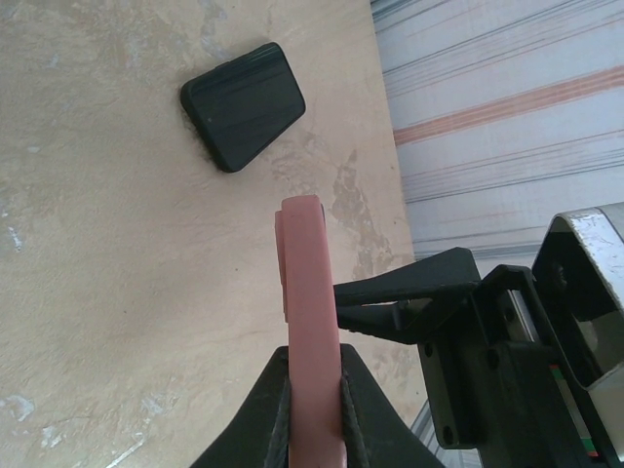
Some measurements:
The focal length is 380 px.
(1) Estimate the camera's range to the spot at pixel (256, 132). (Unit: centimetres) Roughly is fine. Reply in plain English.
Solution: Around 33 cm.
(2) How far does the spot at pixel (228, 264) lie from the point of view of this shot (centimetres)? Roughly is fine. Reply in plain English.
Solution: The camera is 29 cm from the spot at pixel (228, 264).
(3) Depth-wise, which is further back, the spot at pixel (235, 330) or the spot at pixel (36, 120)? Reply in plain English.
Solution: Looks like the spot at pixel (235, 330).
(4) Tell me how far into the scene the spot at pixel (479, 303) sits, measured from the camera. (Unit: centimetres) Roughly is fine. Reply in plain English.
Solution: Somewhere near 17 cm.
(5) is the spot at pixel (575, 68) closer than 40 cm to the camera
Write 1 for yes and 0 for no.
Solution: 0
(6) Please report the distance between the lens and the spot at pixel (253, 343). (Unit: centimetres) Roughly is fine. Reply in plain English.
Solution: Looks like 30 cm.
